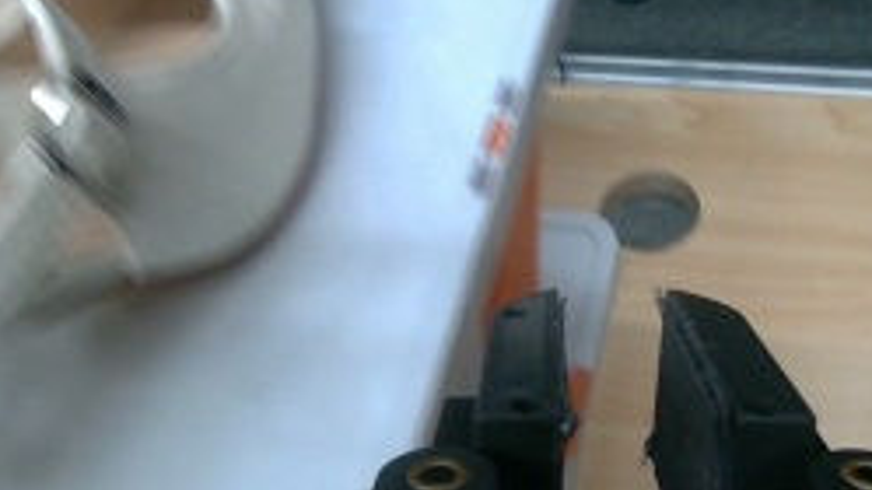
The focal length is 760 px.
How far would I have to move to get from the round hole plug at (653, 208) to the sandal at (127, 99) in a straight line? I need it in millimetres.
270 mm
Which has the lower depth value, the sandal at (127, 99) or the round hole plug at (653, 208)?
The sandal
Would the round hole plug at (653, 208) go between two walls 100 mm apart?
Yes
